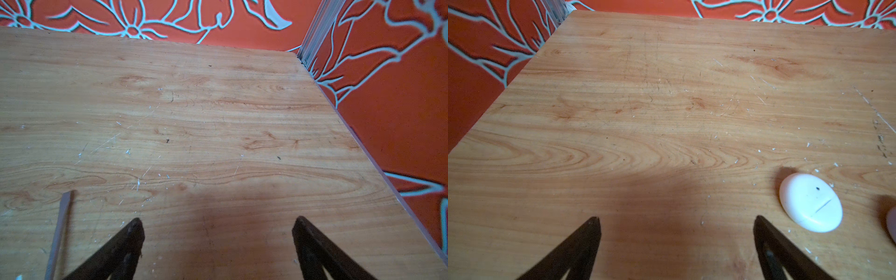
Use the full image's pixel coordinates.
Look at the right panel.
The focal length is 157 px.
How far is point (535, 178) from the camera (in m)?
0.170
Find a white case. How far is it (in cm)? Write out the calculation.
Position in the image: (810, 202)
Edge pixels: (793, 220), (828, 185)
Apparent size = sqrt((828 - 793)**2 + (220 - 185)**2) = 49 px
True size ~ 4.7 cm
Distance from the camera = focal length * true size / apparent size = 157 * 4.7 / 49 = 15.1 cm
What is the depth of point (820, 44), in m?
0.312
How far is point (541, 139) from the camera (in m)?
0.195
